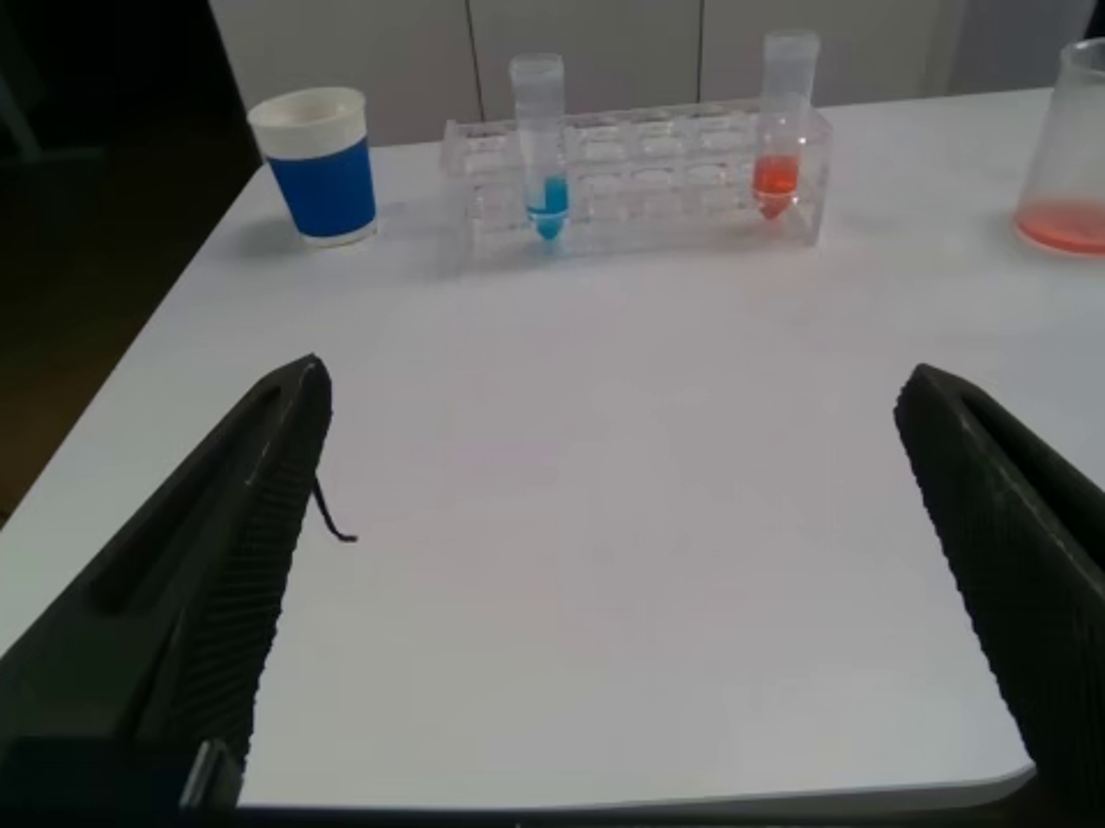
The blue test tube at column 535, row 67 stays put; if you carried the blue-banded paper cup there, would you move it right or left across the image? Right
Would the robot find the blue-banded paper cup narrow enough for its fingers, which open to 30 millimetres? No
